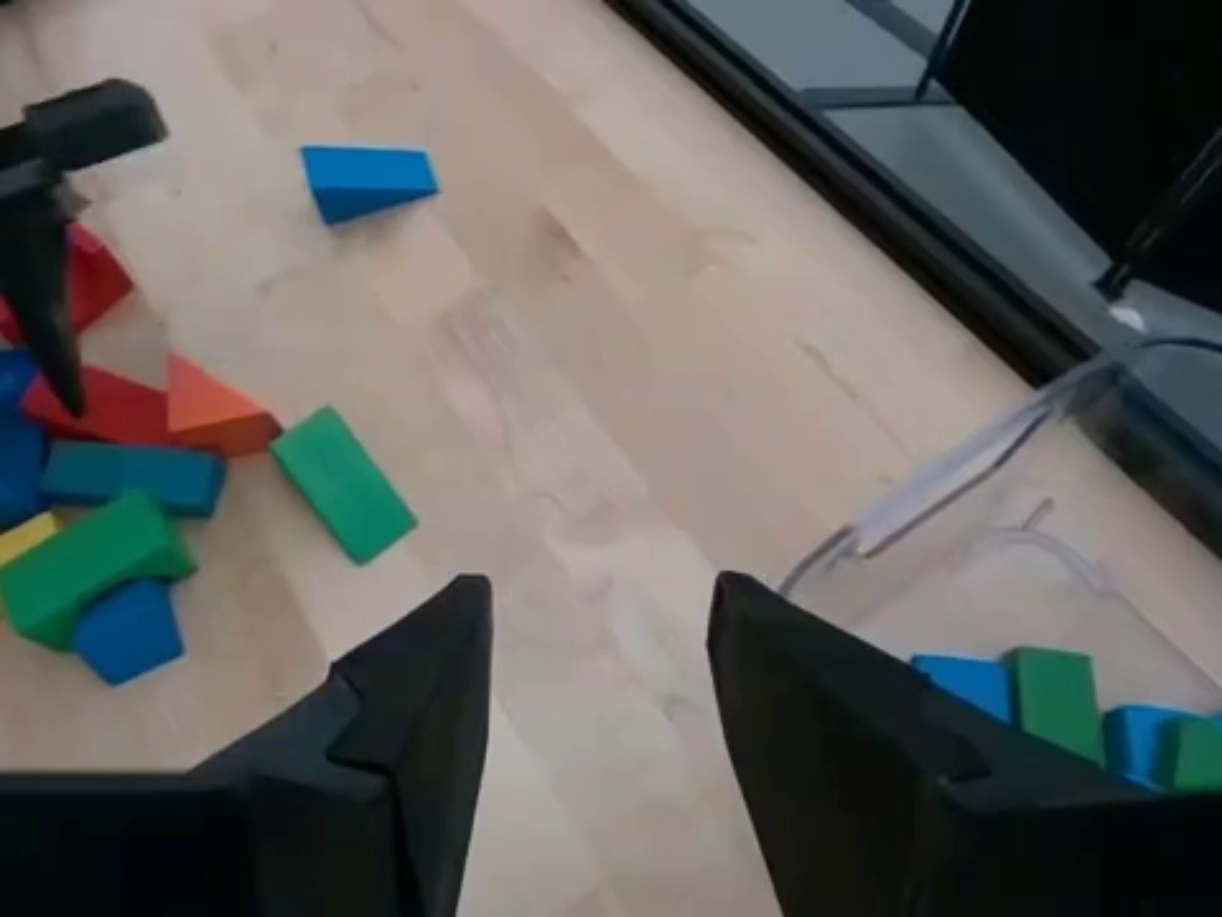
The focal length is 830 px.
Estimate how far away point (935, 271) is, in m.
0.356
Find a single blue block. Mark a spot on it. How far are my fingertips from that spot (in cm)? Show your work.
Where the fingertips would meet: pixel (617, 603), depth ≈ 10.9 cm
Single blue block: pixel (370, 179), depth ≈ 39.8 cm
Forward = object depth - fingertip depth = 39.8 - 10.9 = 28.9 cm
Right of the fingertips ≈ -9.1 cm
Down from the fingertips ≈ -15.5 cm
Total distance = √(forward² + right² + down²) = √(28.9² + (-9.1)² + (-15.5)²) = 34.0 cm
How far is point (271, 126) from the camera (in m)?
0.445
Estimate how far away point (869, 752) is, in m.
0.067
